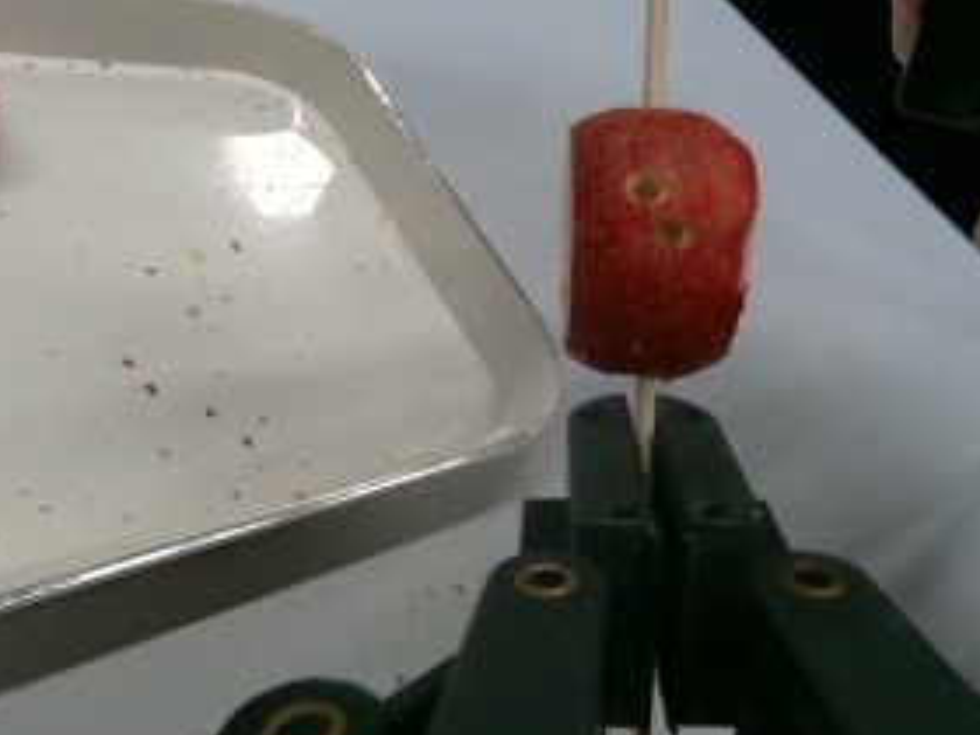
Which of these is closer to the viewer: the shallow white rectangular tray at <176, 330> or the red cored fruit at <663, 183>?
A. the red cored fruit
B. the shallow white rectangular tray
A.
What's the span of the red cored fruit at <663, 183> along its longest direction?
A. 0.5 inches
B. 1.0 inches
B.
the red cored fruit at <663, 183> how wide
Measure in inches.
0.7 inches
